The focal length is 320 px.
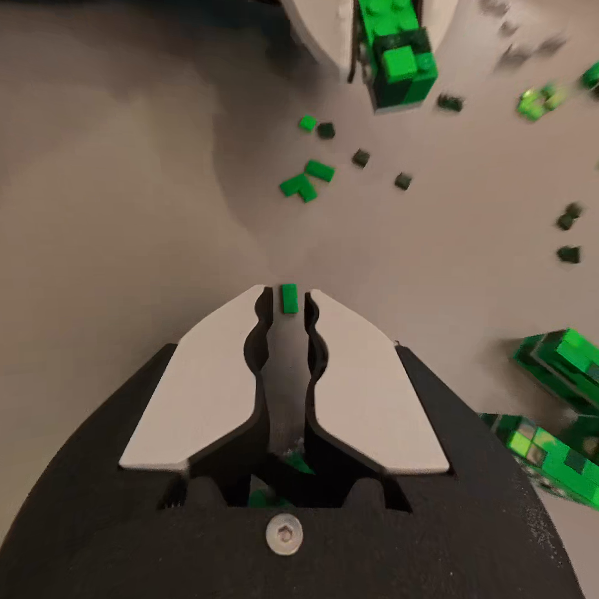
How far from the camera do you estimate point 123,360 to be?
0.151 metres

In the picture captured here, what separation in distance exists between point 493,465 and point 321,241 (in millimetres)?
141

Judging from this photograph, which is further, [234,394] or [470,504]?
[234,394]

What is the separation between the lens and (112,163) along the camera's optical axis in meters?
0.172

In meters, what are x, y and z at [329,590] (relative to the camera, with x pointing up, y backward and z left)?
(-0.040, -0.042, -0.004)

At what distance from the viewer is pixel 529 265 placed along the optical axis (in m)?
0.207

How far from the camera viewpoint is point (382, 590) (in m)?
0.042

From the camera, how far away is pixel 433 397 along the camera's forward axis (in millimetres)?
78

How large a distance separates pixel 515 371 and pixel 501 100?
0.611 feet

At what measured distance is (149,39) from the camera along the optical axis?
0.635 ft

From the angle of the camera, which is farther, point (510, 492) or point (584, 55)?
point (584, 55)

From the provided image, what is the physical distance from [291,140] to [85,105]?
0.116 m

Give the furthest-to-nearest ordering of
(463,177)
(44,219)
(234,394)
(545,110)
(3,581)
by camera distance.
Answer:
(545,110), (463,177), (44,219), (234,394), (3,581)

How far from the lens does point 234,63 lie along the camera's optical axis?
0.659ft

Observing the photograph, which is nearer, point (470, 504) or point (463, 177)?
point (470, 504)

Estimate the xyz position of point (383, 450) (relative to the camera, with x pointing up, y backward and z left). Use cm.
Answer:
(-3.2, -6.5, -1.7)

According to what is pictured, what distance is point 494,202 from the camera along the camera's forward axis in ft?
0.699

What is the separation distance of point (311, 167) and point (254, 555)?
0.609 ft

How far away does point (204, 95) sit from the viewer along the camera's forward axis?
19.2 centimetres

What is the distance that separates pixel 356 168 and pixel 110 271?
153mm

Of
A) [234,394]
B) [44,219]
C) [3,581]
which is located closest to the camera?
[3,581]

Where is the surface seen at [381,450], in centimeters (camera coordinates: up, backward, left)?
(-3.2, -6.5, -1.7)

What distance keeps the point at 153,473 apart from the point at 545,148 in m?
0.295
